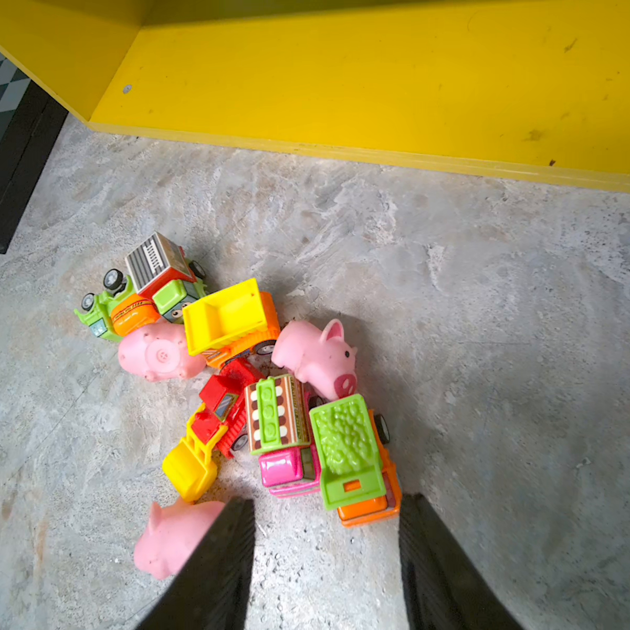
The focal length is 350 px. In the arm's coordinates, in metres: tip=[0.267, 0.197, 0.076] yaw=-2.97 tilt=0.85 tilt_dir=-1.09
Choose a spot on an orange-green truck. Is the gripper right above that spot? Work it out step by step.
Orange-green truck: pixel (352, 458)
Where the gripper would land: (358, 492)
Error right in the image ≈ -0.003 m
Error up in the image ≈ 0.012 m
Image right, in the arm's axes = (cos(yaw), sin(yaw)) = (cos(-2.97), sin(-2.97)) = (-0.985, -0.171)
Image up, in the arm's axes = (-sin(yaw), cos(yaw)) = (0.171, -0.985)
Move = error right × image right + error up × image up = -0.003 × (-0.985, -0.171) + 0.012 × (0.171, -0.985) = (0.005, -0.011) m
Goal = tip + move = (0.267, 0.197) + (0.005, -0.011) = (0.272, 0.186) m
Distance to move = √(0.005² + (-0.011)²) = 0.012 m
Lined up (within 0.02 m)? 0.012 < 0.02, so yes
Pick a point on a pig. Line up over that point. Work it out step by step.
Pig: pixel (171, 534)
Where the gripper would land: (358, 492)
Error right in the image ≈ -0.088 m
Error up in the image ≈ -0.019 m
Image right, in the arm's axes = (cos(yaw), sin(yaw)) = (cos(-2.97), sin(-2.97)) = (-0.985, -0.171)
Image up, in the arm's axes = (-sin(yaw), cos(yaw)) = (0.171, -0.985)
Move = error right × image right + error up × image up = -0.088 × (-0.985, -0.171) + (-0.019) × (0.171, -0.985) = (0.083, 0.034) m
Goal = tip + move = (0.267, 0.197) + (0.083, 0.034) = (0.350, 0.231) m
Distance to move = √(0.083² + 0.034²) = 0.090 m
Already lined up (within 0.02 m)? 0.090 ≥ 0.02, so no
